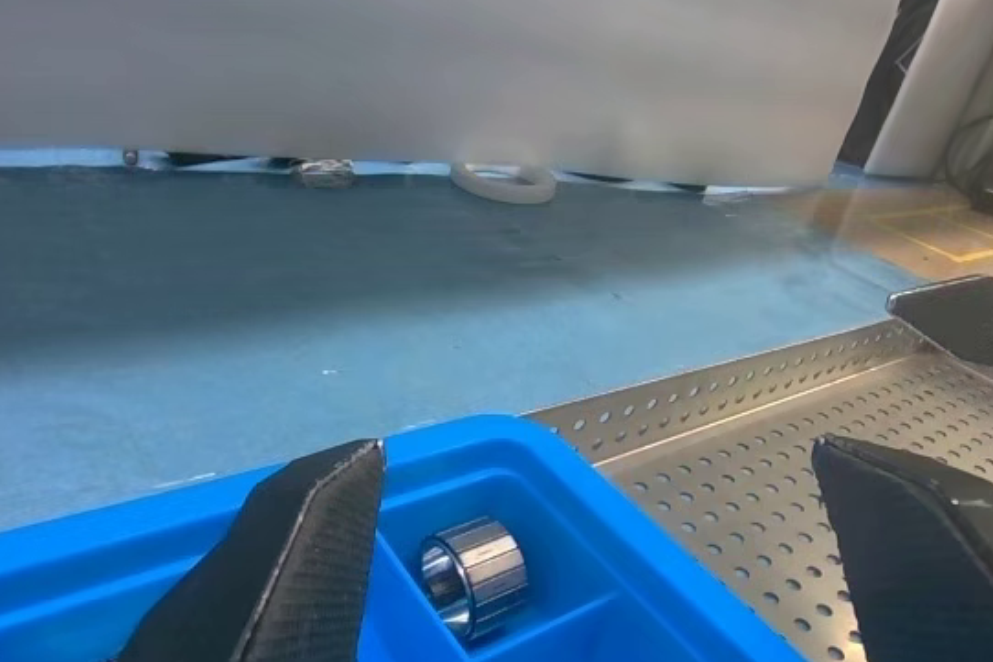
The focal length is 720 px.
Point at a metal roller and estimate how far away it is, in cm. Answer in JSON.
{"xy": [473, 560], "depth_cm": 21.3}
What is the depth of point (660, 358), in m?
0.413
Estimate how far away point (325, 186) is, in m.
0.557
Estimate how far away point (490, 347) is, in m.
0.388
